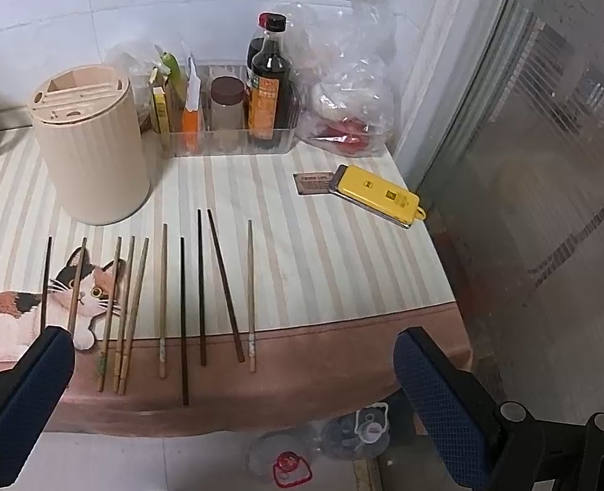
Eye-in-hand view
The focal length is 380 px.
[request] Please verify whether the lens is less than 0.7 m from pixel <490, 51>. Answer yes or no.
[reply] yes
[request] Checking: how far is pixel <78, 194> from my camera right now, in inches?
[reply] 18.3 in
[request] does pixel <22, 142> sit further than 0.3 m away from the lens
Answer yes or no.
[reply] yes
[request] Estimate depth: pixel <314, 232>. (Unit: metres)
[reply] 0.598 m
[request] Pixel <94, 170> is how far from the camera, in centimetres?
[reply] 44.0 cm
